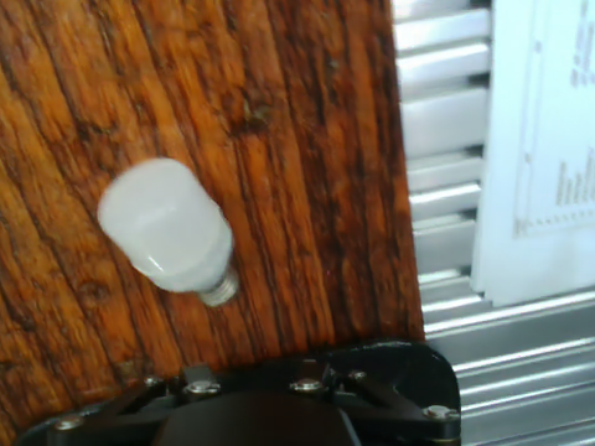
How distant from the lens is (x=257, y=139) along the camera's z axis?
286 millimetres

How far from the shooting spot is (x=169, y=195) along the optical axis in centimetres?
24.3

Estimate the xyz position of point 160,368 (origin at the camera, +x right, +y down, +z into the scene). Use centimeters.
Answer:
(-8.5, 9.0, 34.5)

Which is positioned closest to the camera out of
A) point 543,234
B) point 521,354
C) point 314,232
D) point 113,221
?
point 113,221

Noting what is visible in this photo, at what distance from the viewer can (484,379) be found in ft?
1.30

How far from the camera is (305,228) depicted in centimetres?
31.6

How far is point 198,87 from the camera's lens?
269 mm

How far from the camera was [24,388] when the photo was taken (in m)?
0.34

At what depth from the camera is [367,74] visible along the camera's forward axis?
28.1cm

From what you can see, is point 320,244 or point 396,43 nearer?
point 396,43

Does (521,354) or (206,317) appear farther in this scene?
(521,354)

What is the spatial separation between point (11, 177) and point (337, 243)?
0.18 m

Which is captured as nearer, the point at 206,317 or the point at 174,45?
the point at 174,45

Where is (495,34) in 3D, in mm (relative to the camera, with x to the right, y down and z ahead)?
(97, -93, 282)

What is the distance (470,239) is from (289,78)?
0.488 feet

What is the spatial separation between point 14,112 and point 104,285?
105 millimetres

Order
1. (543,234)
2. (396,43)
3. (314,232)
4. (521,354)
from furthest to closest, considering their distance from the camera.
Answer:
(521,354)
(543,234)
(314,232)
(396,43)

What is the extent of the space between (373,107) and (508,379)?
22.9 cm

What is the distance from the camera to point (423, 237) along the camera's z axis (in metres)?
0.33

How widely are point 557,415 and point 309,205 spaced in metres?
0.27

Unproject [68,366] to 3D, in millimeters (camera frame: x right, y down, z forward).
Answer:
(-138, 86, 333)

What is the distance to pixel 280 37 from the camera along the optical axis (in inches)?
10.42

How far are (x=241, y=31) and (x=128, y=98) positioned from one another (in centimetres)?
6.3
